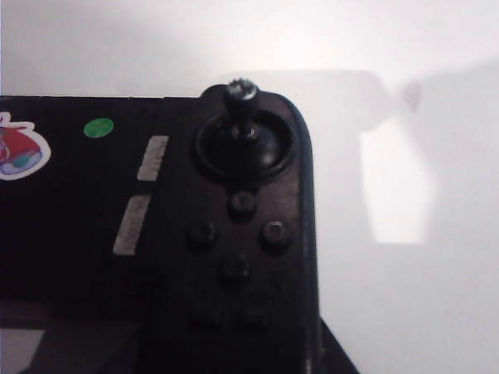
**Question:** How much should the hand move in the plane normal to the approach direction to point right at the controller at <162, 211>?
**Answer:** 1.8 cm to the left and 2.4 cm up.

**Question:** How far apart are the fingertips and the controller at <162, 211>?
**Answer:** About 3.3 cm.

